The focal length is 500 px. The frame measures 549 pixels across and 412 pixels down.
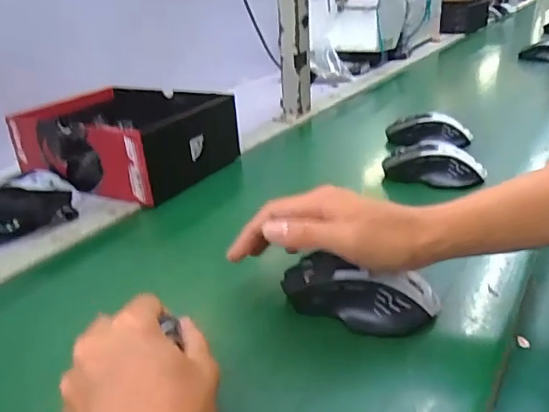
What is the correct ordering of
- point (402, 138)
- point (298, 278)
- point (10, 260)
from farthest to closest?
point (402, 138)
point (10, 260)
point (298, 278)

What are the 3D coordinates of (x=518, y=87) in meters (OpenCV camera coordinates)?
(0.801, -0.390, 1.654)

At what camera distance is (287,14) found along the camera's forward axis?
810 millimetres

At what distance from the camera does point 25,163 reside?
65.5 cm

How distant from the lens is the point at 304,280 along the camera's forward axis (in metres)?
0.389

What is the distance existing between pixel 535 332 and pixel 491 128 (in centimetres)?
149.7

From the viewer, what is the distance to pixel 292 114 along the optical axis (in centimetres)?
88.2

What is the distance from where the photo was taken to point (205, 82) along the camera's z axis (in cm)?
117.6

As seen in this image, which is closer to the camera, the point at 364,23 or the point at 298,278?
the point at 298,278

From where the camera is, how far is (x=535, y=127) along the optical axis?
1.745 meters

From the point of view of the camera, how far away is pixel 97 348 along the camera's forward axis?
0.262 m

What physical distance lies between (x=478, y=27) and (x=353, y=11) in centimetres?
58.7

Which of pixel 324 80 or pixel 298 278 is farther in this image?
pixel 324 80

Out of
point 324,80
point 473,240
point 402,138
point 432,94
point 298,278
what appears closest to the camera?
point 473,240

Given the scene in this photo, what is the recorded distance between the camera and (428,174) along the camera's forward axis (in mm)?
583

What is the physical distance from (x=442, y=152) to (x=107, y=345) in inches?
17.84

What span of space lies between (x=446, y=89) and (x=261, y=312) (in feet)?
4.343

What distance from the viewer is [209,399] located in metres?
0.267

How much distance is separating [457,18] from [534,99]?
374mm

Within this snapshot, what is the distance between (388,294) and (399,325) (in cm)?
2.3

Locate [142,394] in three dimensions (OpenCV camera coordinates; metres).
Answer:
(-0.063, 0.090, 0.241)

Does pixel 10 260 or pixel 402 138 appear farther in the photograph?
pixel 402 138

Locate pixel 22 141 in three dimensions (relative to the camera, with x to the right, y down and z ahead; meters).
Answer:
(-0.325, -0.084, 0.651)
